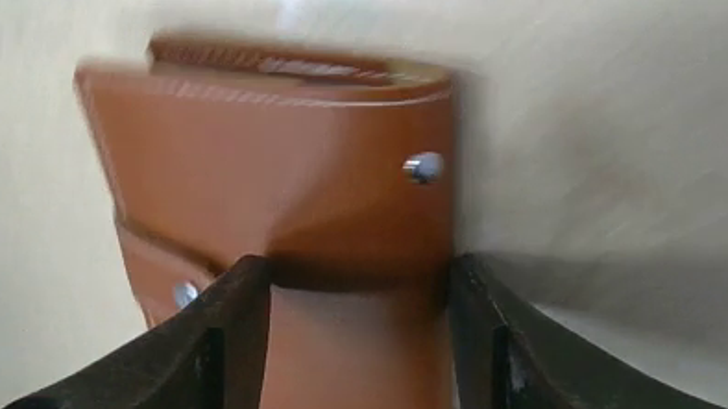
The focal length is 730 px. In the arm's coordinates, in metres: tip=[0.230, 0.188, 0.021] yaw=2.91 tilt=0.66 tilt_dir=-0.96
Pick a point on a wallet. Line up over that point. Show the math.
Wallet: at (302, 156)
Spot straight below the gripper: (359, 270)
Offset right in the image ≈ -0.009 m
Offset up in the image ≈ 0.026 m
Image right, in the arm's axes = (cos(yaw), sin(yaw)) = (cos(2.91), sin(2.91)) = (-0.973, 0.230)
Image up, in the arm's axes = (-sin(yaw), cos(yaw)) = (-0.230, -0.973)
Move = offset right · image right + offset up · image up = -0.009 · (-0.973, 0.230) + 0.026 · (-0.230, -0.973) = (0.003, -0.027) m
Target = tip + move = (0.230, 0.188) + (0.003, -0.027) = (0.233, 0.161) m
Distance to move = √(0.003² + (-0.027)²) = 0.027 m
Lined up before moving (within 0.02 m)? 0.027 ≥ 0.02, so no
